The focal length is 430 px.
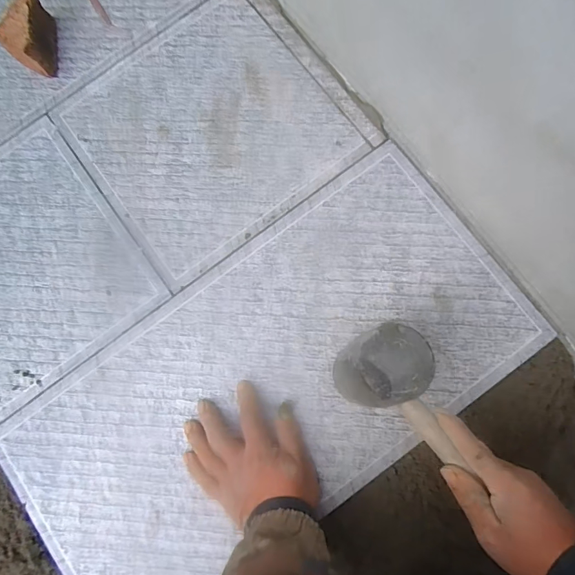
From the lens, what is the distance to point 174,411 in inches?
19.62

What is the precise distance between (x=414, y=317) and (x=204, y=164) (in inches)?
12.48

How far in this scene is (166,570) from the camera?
47.5 cm

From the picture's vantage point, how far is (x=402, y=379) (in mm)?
350

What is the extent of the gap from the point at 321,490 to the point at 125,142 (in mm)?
482

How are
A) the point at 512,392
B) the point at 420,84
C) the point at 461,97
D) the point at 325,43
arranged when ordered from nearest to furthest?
the point at 461,97, the point at 420,84, the point at 512,392, the point at 325,43

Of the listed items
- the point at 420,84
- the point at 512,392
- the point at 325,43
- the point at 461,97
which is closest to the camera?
the point at 461,97

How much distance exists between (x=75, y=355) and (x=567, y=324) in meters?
0.565

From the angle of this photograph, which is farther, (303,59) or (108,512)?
(303,59)

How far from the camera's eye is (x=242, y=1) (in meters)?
0.567

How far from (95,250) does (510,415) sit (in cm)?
53.0

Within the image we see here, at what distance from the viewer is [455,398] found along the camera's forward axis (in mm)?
471

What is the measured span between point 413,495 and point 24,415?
461 mm

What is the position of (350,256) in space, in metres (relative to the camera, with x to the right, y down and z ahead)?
(0.075, -0.037, 0.506)

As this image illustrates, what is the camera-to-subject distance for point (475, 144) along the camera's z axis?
0.395 metres

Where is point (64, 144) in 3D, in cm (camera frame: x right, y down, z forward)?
(-28.7, -18.5, 55.9)

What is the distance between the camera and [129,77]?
56.3cm

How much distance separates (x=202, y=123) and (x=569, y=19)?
16.15 inches

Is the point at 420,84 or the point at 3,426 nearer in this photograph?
the point at 420,84

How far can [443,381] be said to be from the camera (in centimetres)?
47.6

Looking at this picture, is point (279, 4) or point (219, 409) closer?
point (219, 409)

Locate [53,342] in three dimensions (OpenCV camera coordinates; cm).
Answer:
(-28.6, 6.7, 52.7)

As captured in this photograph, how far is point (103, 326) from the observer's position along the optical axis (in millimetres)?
523
